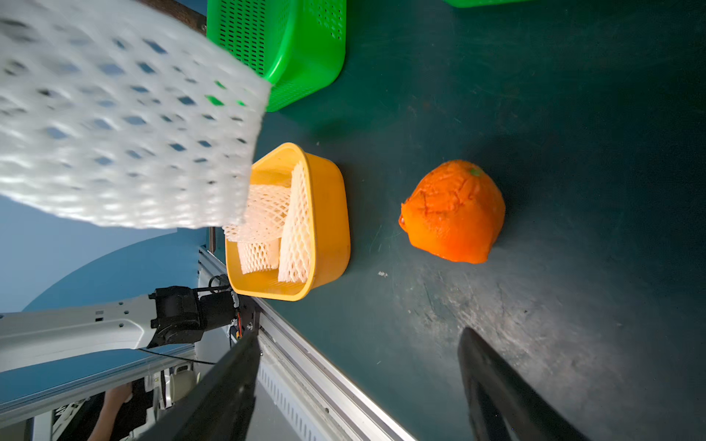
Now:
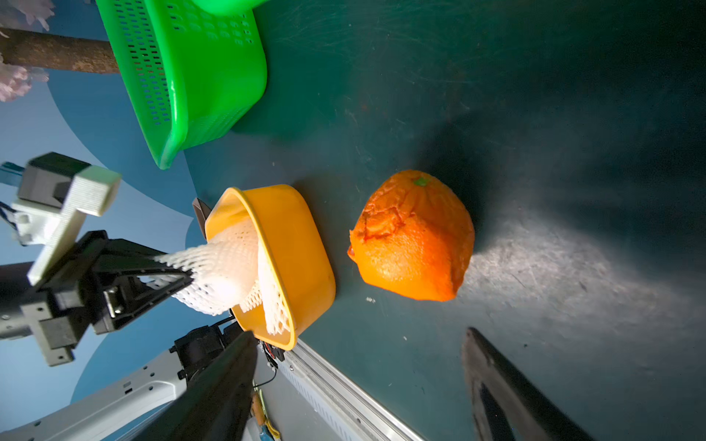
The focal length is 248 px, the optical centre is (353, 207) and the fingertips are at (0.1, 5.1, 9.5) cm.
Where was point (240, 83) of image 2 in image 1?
[317, 69]
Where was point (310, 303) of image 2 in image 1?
[329, 263]
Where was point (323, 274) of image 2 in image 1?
[344, 242]
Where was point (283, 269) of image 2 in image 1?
[318, 223]
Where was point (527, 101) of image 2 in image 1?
[563, 117]
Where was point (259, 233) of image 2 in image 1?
[309, 183]
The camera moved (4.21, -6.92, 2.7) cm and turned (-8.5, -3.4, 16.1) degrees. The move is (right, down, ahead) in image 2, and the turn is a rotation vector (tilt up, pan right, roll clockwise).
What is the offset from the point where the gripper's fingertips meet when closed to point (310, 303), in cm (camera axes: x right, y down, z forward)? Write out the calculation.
Match in image 1: (329, 263)
Lens distortion: small
With the camera's turn undone = (329, 263) rotated by (8.5, 3.4, -16.1) degrees = (355, 228)
Shift in y = 228 − 303 = -75 px
Pixels from centre = 228 − 207 = 21 px
Depth = (focal length × move down − pixels from centre × move ahead) ÷ shift = (248 × (-6.92) − 21 × 2.7) ÷ (-75) = (-1716.16 − 56.7) ÷ (-75) = -1772.86 ÷ (-75) = 23.6 cm
Right of the camera ≈ -4.1 cm
Down from the camera ≈ 8.7 cm
From the fingertips = (right, down, depth) − fingertips = (-4.1, 8.7, 23.6) − (0.1, 5.1, 9.5) = (-4.2, 3.6, 14.1) cm
Between the fingers? no
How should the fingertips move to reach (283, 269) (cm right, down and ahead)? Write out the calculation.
Match in image 1: (318, 223)
Lens distortion: small
With the camera's turn undone = (318, 223) rotated by (8.5, 3.4, -16.1) degrees = (333, 194)
Shift in y = 194 − 269 = -75 px
Pixels from centre = 194 − 207 = -13 px
Depth = (focal length × move down − pixels from centre × move ahead) ÷ shift = (248 × (-6.92) − (-13) × 2.7) ÷ (-75) = (-1716.16 − (-35.1)) ÷ (-75) = -1681.06 ÷ (-75) = 22.4 cm
Right of the camera ≈ -6.3 cm
Down from the camera ≈ 5.3 cm
From the fingertips = (right, down, depth) − fingertips = (-6.3, 5.3, 22.4) − (0.1, 5.1, 9.5) = (-6.4, 0.2, 12.9) cm
Between the fingers? no
